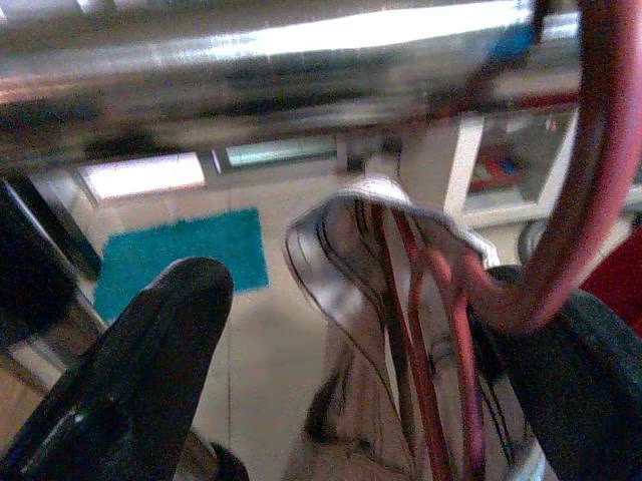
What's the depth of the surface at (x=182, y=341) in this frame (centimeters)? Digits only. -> 7
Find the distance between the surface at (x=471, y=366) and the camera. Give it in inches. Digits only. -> 3
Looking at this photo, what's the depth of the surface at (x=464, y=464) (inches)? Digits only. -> 4
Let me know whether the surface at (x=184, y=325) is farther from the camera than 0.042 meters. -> Yep.
